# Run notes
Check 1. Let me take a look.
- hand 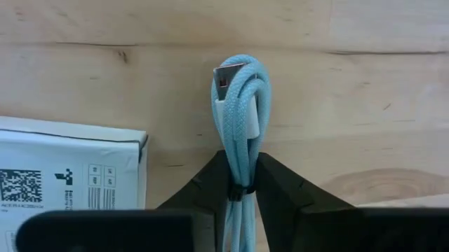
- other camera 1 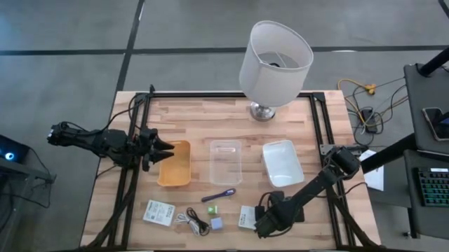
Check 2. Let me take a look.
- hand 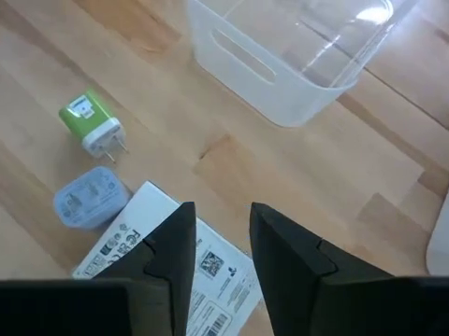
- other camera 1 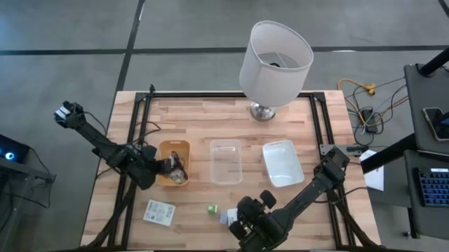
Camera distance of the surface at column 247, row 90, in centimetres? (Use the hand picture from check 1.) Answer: 8.5 cm from the camera.
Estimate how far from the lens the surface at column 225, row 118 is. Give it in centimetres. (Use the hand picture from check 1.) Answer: I'd estimate 8.6 cm.
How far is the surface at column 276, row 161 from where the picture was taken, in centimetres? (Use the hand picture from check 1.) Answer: Maybe 9.2 cm.
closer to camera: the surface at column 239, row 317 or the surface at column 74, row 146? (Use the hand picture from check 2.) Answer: The closer one is the surface at column 239, row 317.
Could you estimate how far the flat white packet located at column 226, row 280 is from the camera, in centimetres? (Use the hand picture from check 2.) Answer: It's roughly 20.4 cm from the lens.
